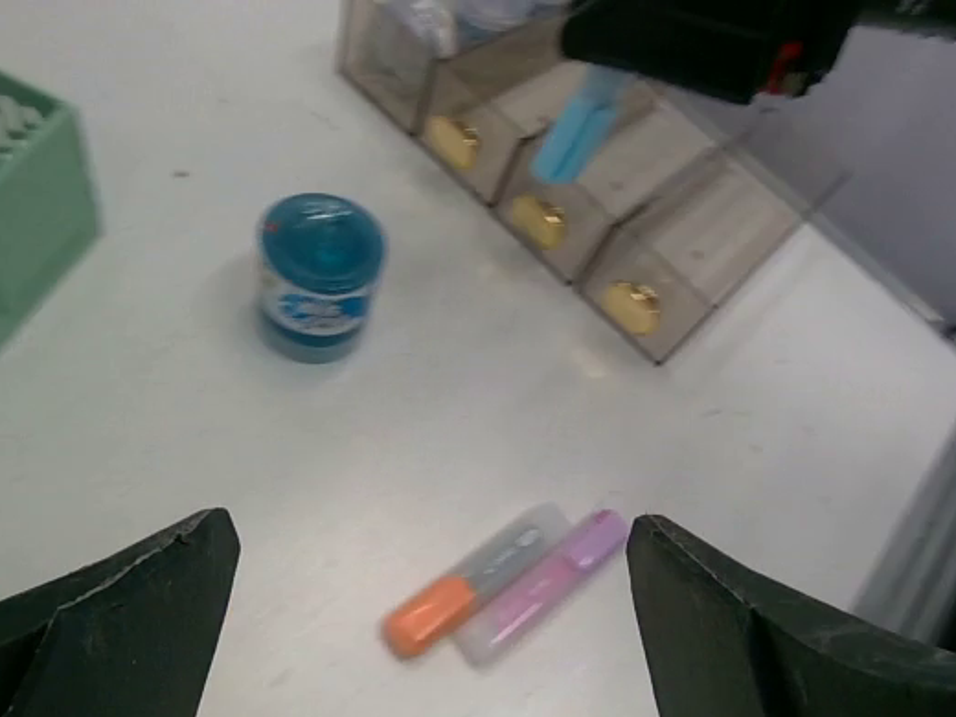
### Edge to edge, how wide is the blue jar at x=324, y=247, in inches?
2.3 in

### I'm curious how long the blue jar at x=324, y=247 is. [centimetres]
9.0 cm

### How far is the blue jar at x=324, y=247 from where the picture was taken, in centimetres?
36.7 cm

